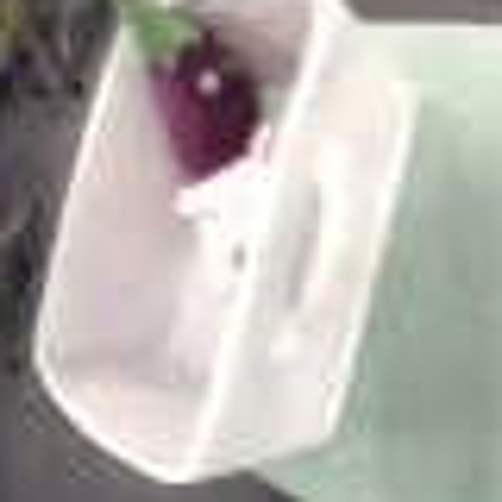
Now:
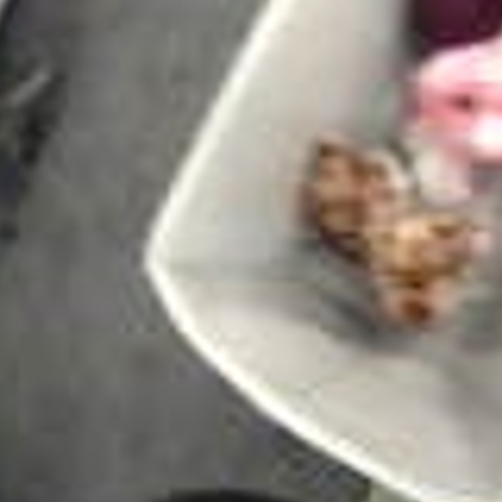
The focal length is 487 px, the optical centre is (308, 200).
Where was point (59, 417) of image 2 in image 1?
out of view
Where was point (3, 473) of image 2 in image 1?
out of view
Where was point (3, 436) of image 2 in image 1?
out of view
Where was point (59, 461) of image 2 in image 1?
out of view
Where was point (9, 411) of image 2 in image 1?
out of view
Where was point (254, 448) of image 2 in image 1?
out of view
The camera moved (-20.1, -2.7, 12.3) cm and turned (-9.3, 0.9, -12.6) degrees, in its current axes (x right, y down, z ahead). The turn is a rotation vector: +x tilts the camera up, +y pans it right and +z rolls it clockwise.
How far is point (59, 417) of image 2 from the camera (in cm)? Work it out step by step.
In image 1: out of view, so can't triangulate
Estimated depth ≈ 156.5 cm
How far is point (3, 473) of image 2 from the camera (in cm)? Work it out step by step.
In image 1: out of view, so can't triangulate
Estimated depth ≈ 166.8 cm
